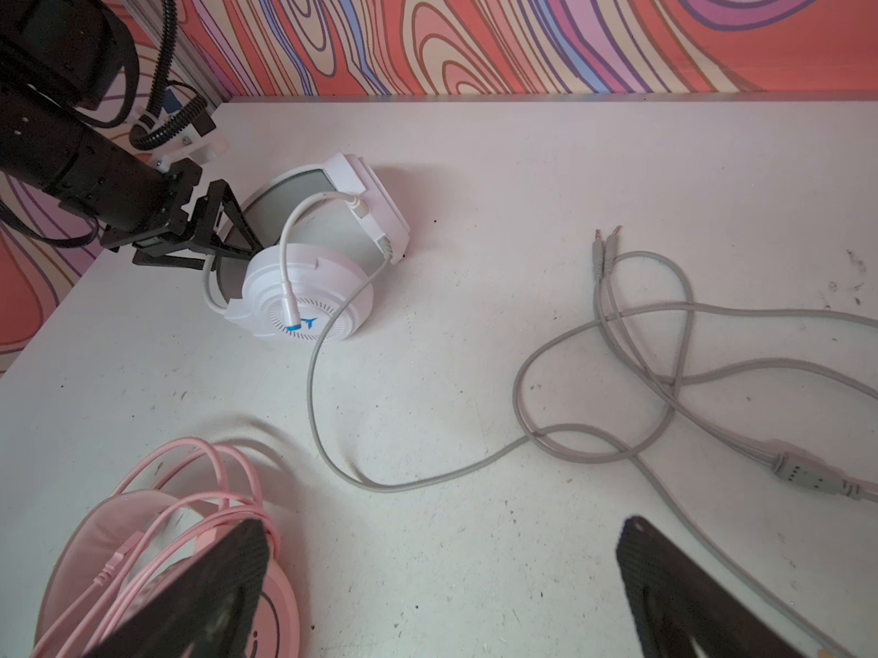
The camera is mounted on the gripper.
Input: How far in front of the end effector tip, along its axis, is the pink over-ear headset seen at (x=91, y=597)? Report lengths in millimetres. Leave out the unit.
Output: 94
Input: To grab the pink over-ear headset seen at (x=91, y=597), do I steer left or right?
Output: left
